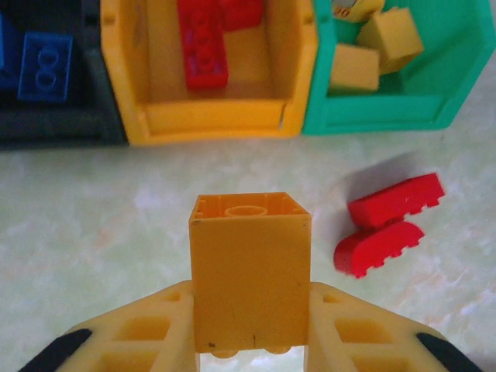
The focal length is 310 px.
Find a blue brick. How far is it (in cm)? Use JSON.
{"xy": [47, 56], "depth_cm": 21.4}
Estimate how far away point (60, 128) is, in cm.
19.3
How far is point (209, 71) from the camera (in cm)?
22.4
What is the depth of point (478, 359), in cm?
24.7
